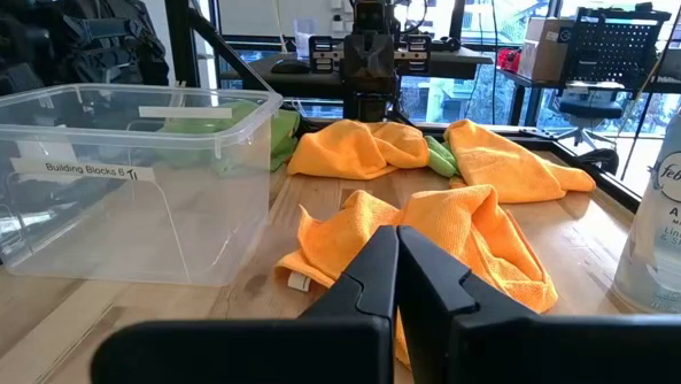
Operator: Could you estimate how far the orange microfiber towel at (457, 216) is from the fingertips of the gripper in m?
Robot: 0.267 m.
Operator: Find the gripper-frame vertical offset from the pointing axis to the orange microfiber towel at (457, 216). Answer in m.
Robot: 0.107 m down.
